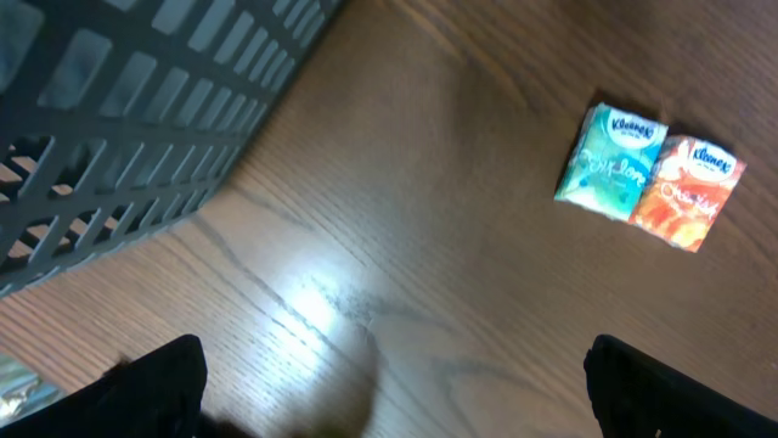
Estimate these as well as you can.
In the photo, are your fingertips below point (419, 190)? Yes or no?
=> Yes.
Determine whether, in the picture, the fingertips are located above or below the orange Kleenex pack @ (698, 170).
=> Below.
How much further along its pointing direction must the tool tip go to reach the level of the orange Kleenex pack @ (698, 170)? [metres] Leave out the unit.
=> 0.196
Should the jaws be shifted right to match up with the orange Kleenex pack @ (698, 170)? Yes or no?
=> Yes.
